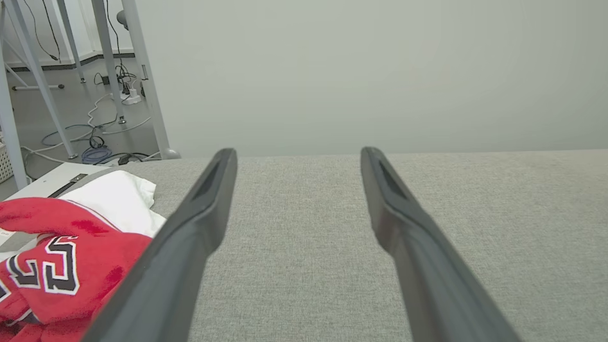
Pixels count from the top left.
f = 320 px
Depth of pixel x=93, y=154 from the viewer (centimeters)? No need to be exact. 125 centimeters from the camera.
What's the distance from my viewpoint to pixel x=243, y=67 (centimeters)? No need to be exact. Around 65 centimeters.
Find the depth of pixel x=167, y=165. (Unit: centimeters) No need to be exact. Looks like 49 centimeters.
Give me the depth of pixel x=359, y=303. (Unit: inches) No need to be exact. Roughly 11 inches from the viewpoint.
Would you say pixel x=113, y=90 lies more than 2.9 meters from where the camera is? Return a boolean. false
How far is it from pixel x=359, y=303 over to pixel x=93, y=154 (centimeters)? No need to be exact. Estimated: 136 centimeters.
